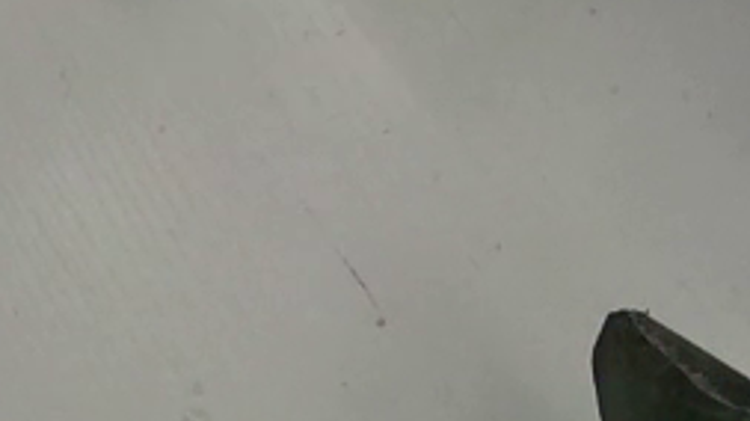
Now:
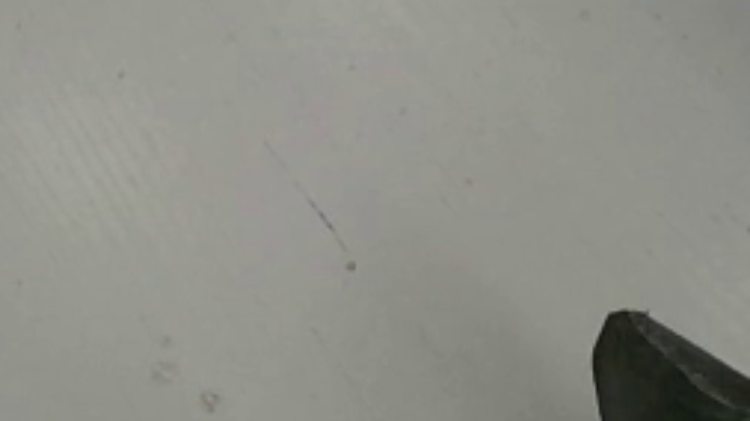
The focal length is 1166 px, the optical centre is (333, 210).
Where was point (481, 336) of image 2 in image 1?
[506, 395]
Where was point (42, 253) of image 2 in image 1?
[78, 298]
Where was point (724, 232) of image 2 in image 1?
[743, 304]
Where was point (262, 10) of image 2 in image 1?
[301, 73]
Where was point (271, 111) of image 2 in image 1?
[307, 170]
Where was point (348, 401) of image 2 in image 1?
out of view
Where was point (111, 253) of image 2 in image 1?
[146, 301]
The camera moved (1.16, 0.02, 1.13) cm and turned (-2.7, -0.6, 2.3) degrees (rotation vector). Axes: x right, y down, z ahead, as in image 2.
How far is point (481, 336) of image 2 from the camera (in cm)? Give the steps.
Same point in image 1: (506, 395)
Lens distortion: small
Corrected for the turn = (506, 395) rotated by (2.7, 0.6, -2.3) degrees = (524, 332)
Shift in x = 524 − 481 = 43 px
Pixels from centre = 524 − 333 = 191 px
Depth = (focal length × move right − pixels from centre × move ahead) / shift = (1166 × 1.16 − 191 × 1.13) / 43 = (1352.56 − 215.83) / 43 = 1136.73 / 43 = 26.4 cm
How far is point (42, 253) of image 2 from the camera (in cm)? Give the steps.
Same point in image 1: (78, 298)
Lens distortion: small
Corrected for the turn = (78, 298) rotated by (2.7, 0.6, -2.3) degrees = (94, 253)
Shift in x = 94 − 42 = 52 px
Pixels from centre = 94 − 333 = -239 px
Depth = (focal length × move right − pixels from centre × move ahead) / shift = (1166 × 1.16 − (-239) × 1.13) / 52 = (1352.56 − (-270.07)) / 52 = 1622.63 / 52 = 31.2 cm
